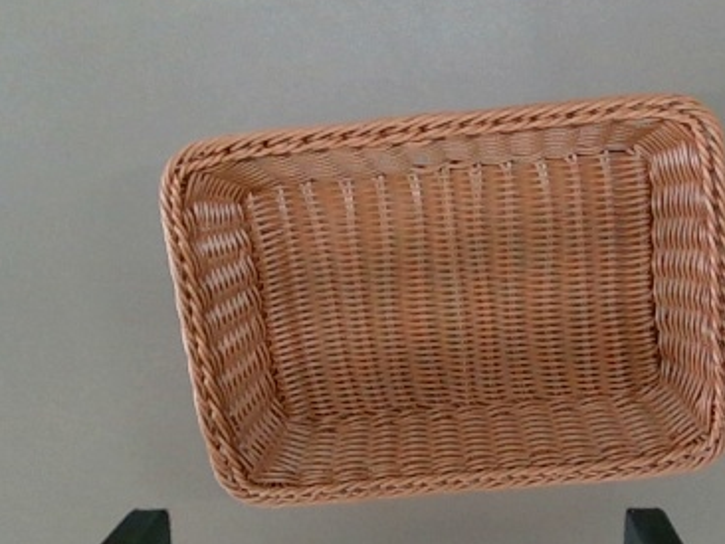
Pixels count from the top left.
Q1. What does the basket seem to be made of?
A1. It seems to be made of woven wicker or a wicker-like material.

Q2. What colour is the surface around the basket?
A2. The surface is grey.

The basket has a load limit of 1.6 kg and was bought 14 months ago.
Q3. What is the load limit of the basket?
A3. The basket's load limit is 1.6 kg.

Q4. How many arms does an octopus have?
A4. An octopus has eight arms.

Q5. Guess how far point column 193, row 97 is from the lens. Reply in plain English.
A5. Point column 193, row 97 sits about 52.4 centimetres away.

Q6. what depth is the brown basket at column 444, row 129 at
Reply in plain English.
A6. Looks like 45.1 centimetres.

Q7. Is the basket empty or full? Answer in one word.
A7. Empty

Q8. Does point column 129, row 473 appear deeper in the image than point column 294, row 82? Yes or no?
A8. Yes.

